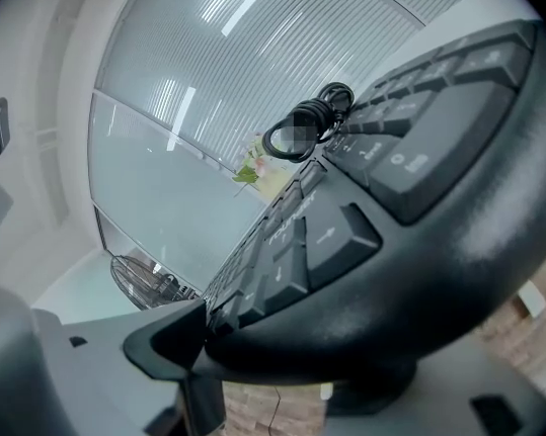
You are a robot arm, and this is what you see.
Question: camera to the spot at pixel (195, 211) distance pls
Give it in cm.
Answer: 80.1 centimeters

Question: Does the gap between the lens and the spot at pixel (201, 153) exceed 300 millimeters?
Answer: yep

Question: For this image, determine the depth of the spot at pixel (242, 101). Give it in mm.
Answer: 522 millimeters

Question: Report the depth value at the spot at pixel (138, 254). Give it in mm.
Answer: 1232 millimeters

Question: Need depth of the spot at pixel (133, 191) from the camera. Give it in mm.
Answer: 818 millimeters

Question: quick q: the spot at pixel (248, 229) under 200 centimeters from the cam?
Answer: yep

